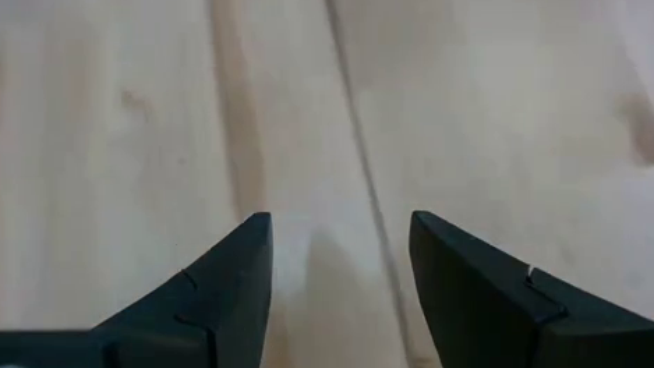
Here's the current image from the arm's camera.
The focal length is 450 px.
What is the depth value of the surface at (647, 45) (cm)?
14.0
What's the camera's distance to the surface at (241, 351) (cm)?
7.7
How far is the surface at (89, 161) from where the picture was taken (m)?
0.160
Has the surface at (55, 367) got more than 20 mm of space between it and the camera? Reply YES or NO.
YES.
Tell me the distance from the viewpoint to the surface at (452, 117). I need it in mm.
144
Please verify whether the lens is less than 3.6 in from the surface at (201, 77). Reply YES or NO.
NO.
